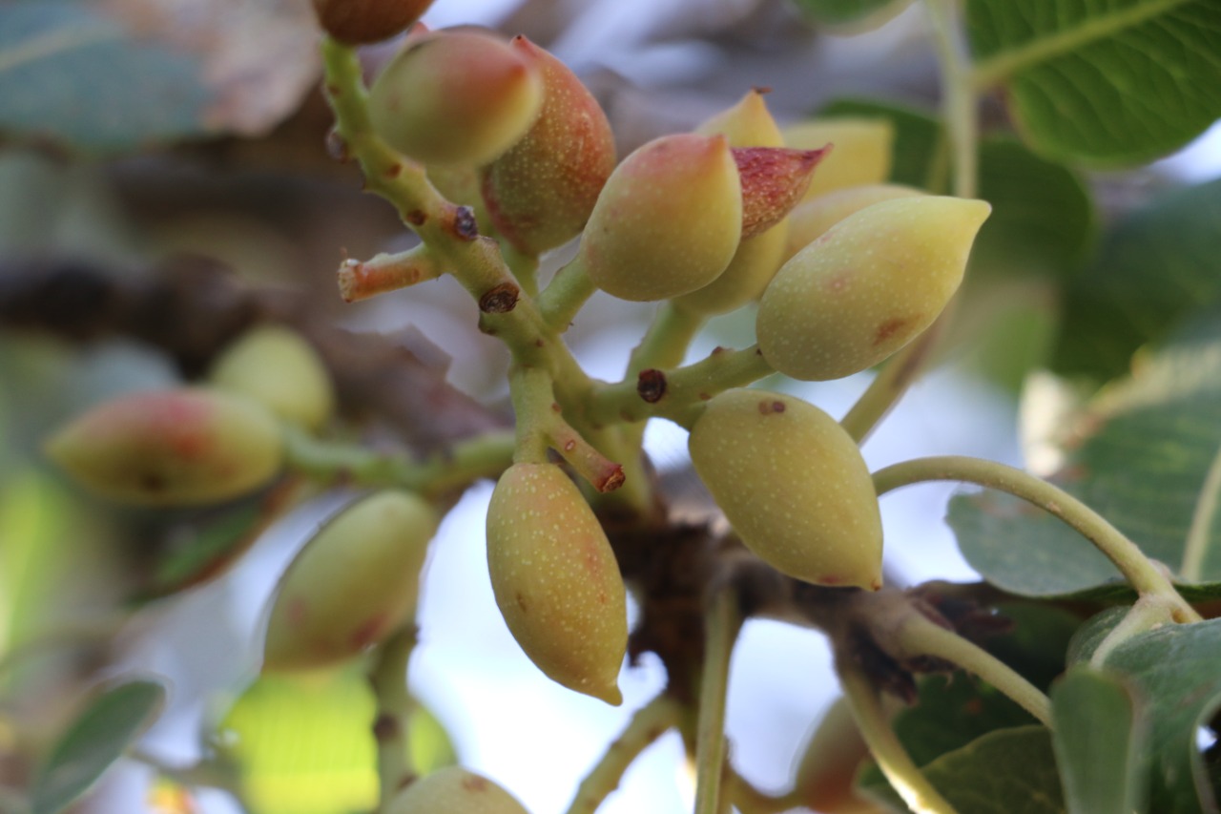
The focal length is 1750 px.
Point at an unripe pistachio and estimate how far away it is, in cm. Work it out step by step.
Position in the image: (558, 578)
Edges: (517, 464), (610, 703)
Size in the image = √((610 − 517)² + (703 − 464)²) = 256 px
Actual size ≈ 2.3 cm
Distance from the camera = focal length × actual size ÷ size in the image = 1750 × 2.3 ÷ 256 = 15.7 cm
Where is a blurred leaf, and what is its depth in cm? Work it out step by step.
Position in the image: (989, 775)
Edges: (859, 787), (1055, 767)
Size in the image = √((1055 − 859)² + (787 − 767)²) = 197 px
Actual size ≈ 1.9 cm
Distance from the camera = focal length × actual size ÷ size in the image = 1750 × 1.9 ÷ 197 = 16.9 cm
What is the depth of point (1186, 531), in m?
0.214
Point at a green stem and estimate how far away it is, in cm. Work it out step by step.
Position in the image: (1049, 504)
Edges: (880, 469), (1198, 614)
Size in the image = √((1198 − 880)² + (614 − 469)²) = 349 px
Actual size ≈ 3.3 cm
Distance from the camera = focal length × actual size ÷ size in the image = 1750 × 3.3 ÷ 349 = 16.5 cm
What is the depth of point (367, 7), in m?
0.146
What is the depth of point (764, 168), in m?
0.159
